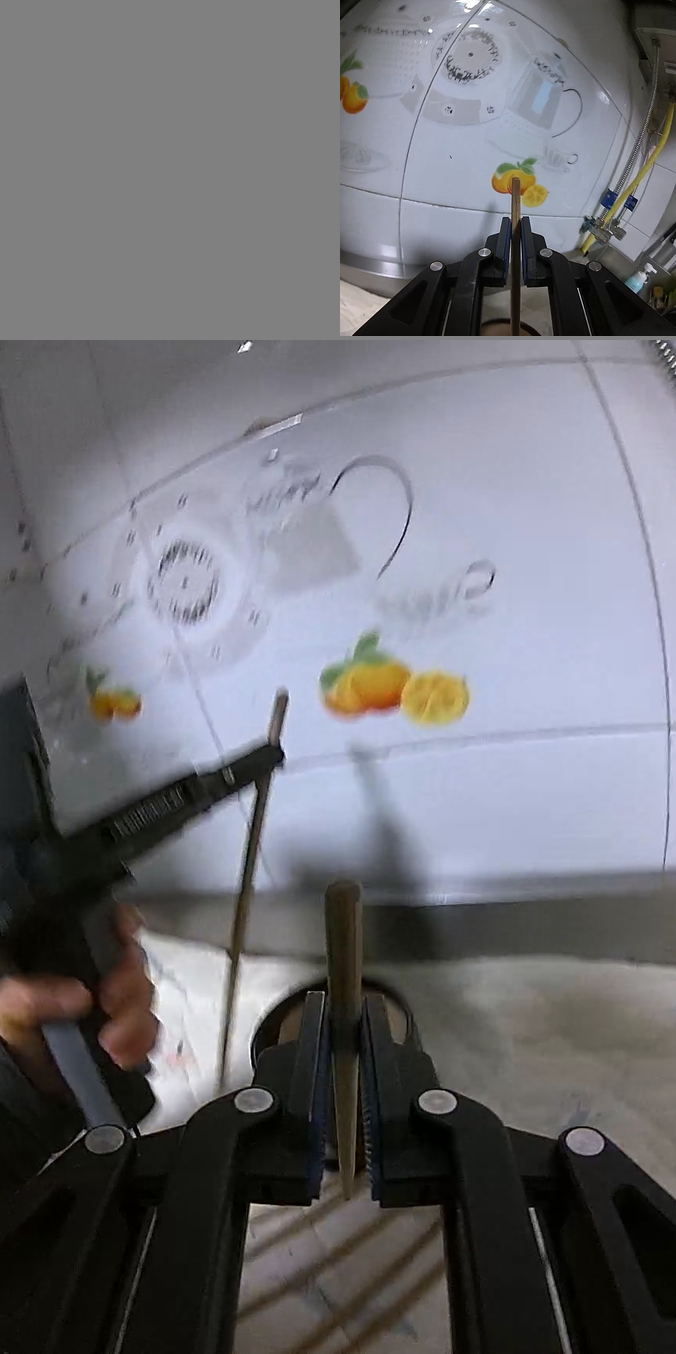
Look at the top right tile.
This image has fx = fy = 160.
* **estimated depth of point 641,173 (metres):** 0.294
* **estimated depth of the tiled wall seen at 465,155 (metres):** 0.162
* **estimated depth of point 551,239 (metres):** 0.295
* **estimated depth of point 562,187 (metres):** 0.250
* **estimated depth of point 652,159 (metres):** 0.272
* **estimated depth of point 600,267 (metres):** 0.058
* **est. distance the tiled wall seen at 465,155 to point 447,109 (metres):** 0.052
* **closer: point 447,109 or point 571,137:** point 447,109
